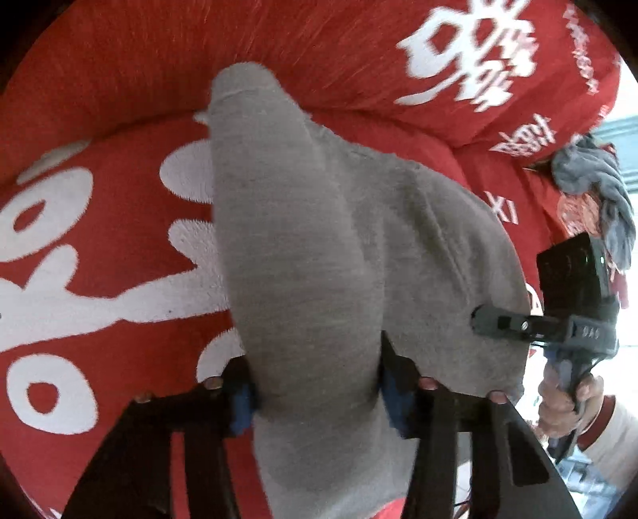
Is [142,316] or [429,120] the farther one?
[429,120]

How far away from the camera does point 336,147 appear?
0.564 ft

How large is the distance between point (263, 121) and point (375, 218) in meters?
0.10

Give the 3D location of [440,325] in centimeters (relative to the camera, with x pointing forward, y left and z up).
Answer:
(15.6, -8.5, -3.8)

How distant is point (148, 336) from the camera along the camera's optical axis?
0.11 meters

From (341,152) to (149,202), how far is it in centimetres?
14.0

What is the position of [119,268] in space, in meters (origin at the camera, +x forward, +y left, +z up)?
(0.108, 0.116, 0.002)

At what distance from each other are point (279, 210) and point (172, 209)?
0.08m

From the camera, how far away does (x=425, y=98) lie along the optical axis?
0.506ft

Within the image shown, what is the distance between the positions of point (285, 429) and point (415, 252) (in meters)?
0.14

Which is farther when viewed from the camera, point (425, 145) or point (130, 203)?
point (425, 145)

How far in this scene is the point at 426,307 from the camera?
158 mm

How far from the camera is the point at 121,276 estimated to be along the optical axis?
0.11 metres

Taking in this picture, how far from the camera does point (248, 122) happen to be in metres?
0.10

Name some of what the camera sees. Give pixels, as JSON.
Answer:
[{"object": "grey garment", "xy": [303, 247]}, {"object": "crumpled grey cloth", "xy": [598, 191]}]

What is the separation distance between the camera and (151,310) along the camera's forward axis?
0.368 ft

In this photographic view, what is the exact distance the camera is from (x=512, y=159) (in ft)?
1.17

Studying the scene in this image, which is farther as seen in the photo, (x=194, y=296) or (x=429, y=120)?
(x=429, y=120)
